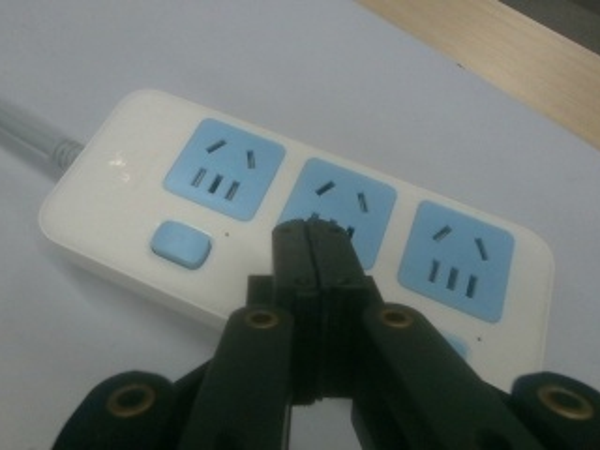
### Give the true size of the blue switch near column 180, row 244 along its longest axis.
A) 0.7 in B) 1.5 in
A

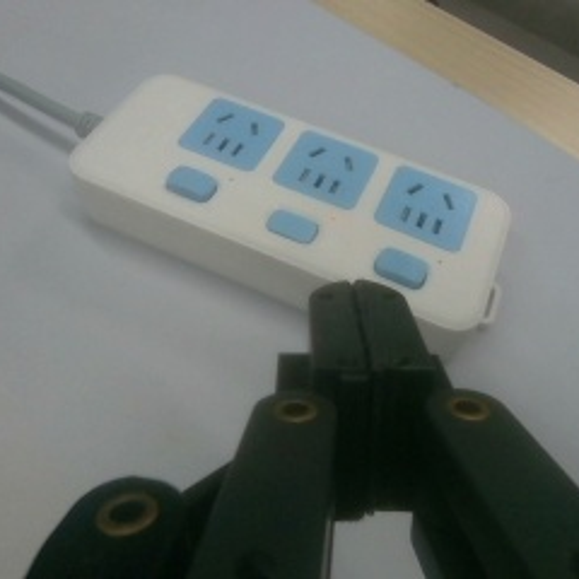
### Give the true size of the power strip near column 290, row 201 along its longest axis.
A) 3.6 in B) 2.0 in C) 6.6 in
C

